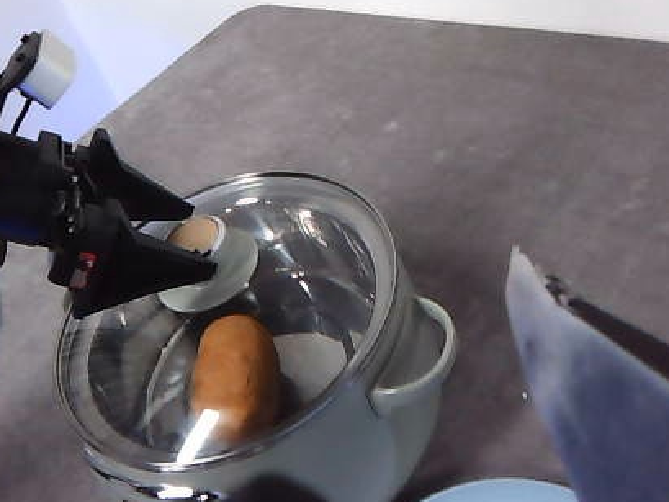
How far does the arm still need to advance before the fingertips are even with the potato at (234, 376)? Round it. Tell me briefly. Estimated 28 centimeters.
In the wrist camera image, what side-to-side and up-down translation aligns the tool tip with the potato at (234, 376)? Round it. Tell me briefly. Shift it 2 centimeters to the left and 24 centimeters down.
